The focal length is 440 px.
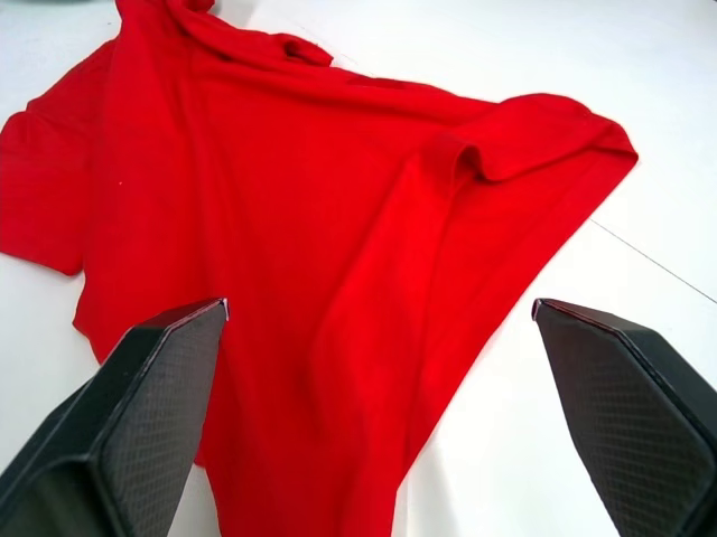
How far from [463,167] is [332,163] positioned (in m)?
0.08

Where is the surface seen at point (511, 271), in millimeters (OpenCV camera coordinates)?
(78, 2, 217)

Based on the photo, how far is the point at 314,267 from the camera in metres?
0.22

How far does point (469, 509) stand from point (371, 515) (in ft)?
0.12

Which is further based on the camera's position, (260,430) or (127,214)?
(127,214)

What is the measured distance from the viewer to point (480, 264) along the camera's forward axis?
0.719 feet

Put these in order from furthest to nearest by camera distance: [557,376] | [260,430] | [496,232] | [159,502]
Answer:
[496,232] → [260,430] → [557,376] → [159,502]

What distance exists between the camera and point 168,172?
0.26 metres

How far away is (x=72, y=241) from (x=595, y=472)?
259 millimetres

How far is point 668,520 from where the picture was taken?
0.06 meters

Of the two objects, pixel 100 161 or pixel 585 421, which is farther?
pixel 100 161

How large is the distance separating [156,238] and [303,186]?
0.08 meters

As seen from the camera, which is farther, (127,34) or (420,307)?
(127,34)

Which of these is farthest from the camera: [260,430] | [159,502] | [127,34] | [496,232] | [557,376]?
[127,34]

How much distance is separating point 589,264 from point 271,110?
0.22m

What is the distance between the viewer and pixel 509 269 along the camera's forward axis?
21.7 cm

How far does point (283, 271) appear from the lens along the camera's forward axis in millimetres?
220

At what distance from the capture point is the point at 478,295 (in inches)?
8.24

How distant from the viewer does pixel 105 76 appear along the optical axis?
0.32 meters

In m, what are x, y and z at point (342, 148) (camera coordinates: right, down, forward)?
(-0.008, -0.074, 0.272)

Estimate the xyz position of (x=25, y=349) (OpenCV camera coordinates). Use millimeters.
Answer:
(-157, 39, 208)

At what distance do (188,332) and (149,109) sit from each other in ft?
0.85

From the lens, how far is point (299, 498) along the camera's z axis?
0.16 m
